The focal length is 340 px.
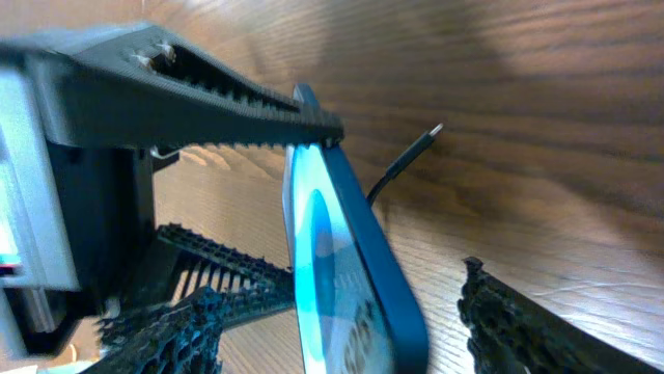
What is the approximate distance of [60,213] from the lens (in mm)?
82

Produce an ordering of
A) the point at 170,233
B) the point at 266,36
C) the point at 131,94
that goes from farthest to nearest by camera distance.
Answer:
the point at 266,36
the point at 170,233
the point at 131,94

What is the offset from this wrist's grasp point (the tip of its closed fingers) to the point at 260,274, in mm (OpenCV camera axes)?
(-32, 7, 63)

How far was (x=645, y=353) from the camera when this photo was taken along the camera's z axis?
0.361ft

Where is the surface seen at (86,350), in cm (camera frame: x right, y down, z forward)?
(-52.2, 35.7, 71.9)

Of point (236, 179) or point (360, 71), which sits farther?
point (236, 179)

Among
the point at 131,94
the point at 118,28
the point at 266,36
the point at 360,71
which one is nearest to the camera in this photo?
the point at 131,94

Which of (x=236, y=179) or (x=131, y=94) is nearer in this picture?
(x=131, y=94)

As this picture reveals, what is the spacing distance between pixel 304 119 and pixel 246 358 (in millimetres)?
261

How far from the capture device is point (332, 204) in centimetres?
8.6

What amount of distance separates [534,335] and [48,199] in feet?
0.363

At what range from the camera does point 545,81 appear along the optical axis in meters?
0.138

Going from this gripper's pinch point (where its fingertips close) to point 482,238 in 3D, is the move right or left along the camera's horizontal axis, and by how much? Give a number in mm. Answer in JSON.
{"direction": "right", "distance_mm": 70}

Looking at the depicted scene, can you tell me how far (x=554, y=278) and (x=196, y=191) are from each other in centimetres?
36.6

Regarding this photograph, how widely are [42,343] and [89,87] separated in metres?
0.096

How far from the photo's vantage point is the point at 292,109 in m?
0.109

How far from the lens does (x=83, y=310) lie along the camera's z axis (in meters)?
0.119

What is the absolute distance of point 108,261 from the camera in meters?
0.122

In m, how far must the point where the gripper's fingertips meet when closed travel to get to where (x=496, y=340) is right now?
0.043

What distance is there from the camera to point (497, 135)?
0.495 feet

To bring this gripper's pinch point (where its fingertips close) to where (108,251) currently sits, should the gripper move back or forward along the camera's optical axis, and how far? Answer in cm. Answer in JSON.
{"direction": "forward", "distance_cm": 2.5}

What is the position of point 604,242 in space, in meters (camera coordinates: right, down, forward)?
(0.099, 0.021, 0.120)

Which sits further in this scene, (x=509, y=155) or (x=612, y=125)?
(x=509, y=155)

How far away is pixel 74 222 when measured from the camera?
0.090 m

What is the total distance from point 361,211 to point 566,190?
10.0cm

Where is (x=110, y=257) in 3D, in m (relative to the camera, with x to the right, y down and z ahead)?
(-0.081, 0.027, 0.124)

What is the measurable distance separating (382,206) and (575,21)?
0.120 meters
